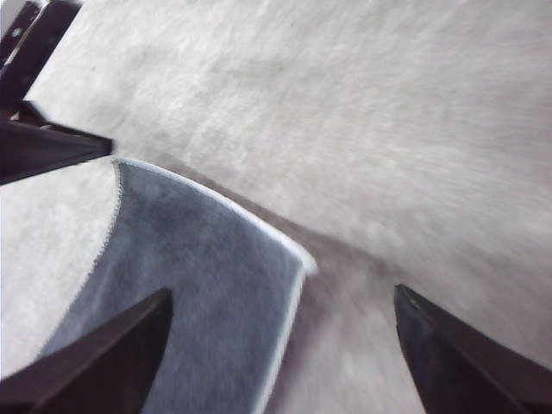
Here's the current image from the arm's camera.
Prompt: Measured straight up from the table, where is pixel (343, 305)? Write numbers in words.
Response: Zero centimetres.

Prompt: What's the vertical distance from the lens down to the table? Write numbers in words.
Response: Eighteen centimetres.

